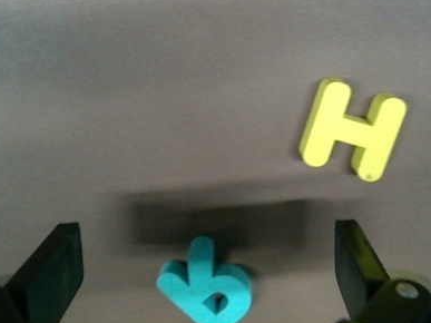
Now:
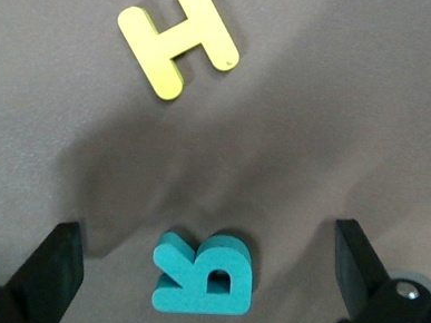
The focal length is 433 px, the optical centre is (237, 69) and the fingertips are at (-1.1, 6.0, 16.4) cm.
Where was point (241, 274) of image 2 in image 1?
[239, 296]
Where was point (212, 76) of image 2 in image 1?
[343, 171]
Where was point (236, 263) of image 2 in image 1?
[236, 288]
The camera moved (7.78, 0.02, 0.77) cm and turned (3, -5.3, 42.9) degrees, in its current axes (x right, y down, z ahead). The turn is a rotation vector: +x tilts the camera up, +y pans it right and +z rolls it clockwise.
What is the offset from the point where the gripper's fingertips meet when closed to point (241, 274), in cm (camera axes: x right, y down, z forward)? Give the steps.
Match in image 1: (239, 296)
Lens distortion: small
With the camera's turn undone = (239, 296) rotated by (-3, 5.3, -42.9) degrees = (447, 249)
Disparity in x = 447 - 241 = 206 px
Pixels from centre = 447 - 237 = 210 px
Depth = (focal length · move right - pixels from centre · move ahead) / disparity = (433 · 7.78 - 210 · 0.77) / 206 = (3368.74 - 161.7) / 206 = 3207.04 / 206 = 15.6 cm
Right of the camera = (x - centre x) · depth / focal length = (241 - 237) · 15.6 / 433 = 0.1 cm
Down from the camera = (y - centre y) · depth / focal length = (274 - 69) · 15.6 / 433 = 7.4 cm
Offset = (right, down, depth) - fingertips = (0.1, 7.4, 15.6) - (-1.1, 6.0, 16.4) = (1.2, 1.4, -0.8) cm
Would the fingertips close on that exact spot? maybe
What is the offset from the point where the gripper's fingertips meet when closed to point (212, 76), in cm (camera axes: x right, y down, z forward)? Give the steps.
Match in image 1: (343, 171)
Lens distortion: small
With the camera's turn undone = (343, 171) rotated by (-3, 5.3, -42.9) degrees = (436, 78)
Disparity in x = 436 - 212 = 224 px
Pixels from centre = 436 - 237 = 199 px
Depth = (focal length · move right - pixels from centre · move ahead) / disparity = (433 · 7.78 - 199 · 0.77) / 224 = (3368.74 - 153.23) / 224 = 3215.51 / 224 = 14.4 cm
Right of the camera = (x - centre x) · depth / focal length = (212 - 237) · 14.4 / 433 = -0.8 cm
Down from the camera = (y - centre y) · depth / focal length = (76 - 69) · 14.4 / 433 = 0.2 cm
Offset = (right, down, depth) - fingertips = (-0.8, 0.2, 14.4) - (-1.1, 6.0, 16.4) = (0.3, -5.8, -2.0) cm
Would the fingertips close on that exact spot? no
